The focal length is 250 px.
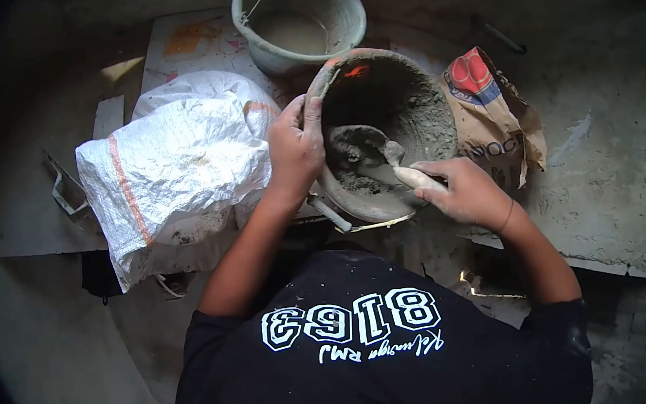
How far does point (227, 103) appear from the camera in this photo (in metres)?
0.337

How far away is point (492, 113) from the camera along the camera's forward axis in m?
0.413

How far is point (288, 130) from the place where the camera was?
0.298 m

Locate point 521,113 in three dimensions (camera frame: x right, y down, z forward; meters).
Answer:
(0.528, -0.241, 0.476)

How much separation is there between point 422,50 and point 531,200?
2.151 feet

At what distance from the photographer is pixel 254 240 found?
12.43 inches

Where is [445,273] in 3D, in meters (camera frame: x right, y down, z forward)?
(0.971, 0.575, 1.750)

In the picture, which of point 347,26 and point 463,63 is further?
point 463,63

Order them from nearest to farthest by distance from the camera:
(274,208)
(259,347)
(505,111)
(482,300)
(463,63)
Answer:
(259,347) < (274,208) < (505,111) < (463,63) < (482,300)

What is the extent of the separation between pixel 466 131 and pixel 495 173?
360mm

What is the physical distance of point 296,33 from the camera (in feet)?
1.460

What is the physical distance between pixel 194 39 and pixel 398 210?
56.8 cm

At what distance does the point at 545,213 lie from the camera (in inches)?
24.52

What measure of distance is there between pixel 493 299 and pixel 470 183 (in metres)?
1.995

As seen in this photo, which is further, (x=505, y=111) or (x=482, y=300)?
(x=482, y=300)

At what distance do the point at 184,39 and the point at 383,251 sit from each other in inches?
60.57

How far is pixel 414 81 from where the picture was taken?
402mm

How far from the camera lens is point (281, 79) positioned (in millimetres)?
472

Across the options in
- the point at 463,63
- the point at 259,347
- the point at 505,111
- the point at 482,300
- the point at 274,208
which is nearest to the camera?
the point at 259,347

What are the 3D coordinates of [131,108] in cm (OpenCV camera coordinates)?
(-41.5, -19.9, 38.6)

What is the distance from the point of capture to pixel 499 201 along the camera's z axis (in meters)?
0.237

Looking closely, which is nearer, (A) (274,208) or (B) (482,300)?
(A) (274,208)

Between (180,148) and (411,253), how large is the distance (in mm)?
1587
